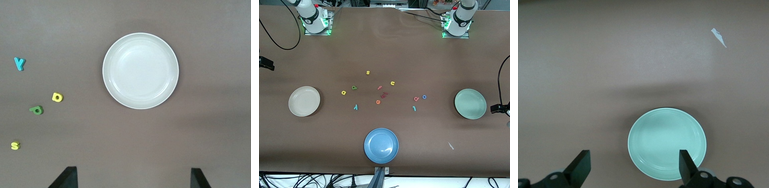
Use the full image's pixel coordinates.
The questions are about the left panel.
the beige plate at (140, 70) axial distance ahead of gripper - 369mm.
